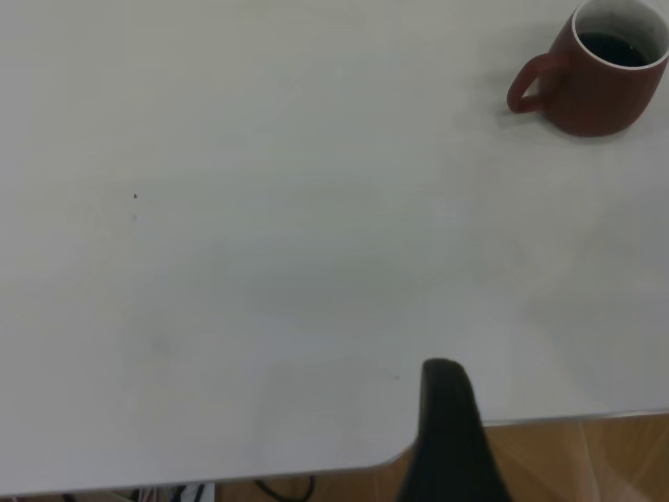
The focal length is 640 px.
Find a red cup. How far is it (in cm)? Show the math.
Pixel: (591, 96)
Edge pixels: (557, 36), (641, 113)
Apparent span = √((641 - 557)² + (113 - 36)²) = 114 px
Actual span ≈ 9.8 cm
Distance from the camera = focal length · actual span / apparent span = 640 · 9.8 / 114 = 55.0 cm
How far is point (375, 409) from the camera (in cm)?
46.4
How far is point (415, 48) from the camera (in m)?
0.619
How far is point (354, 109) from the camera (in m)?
0.587
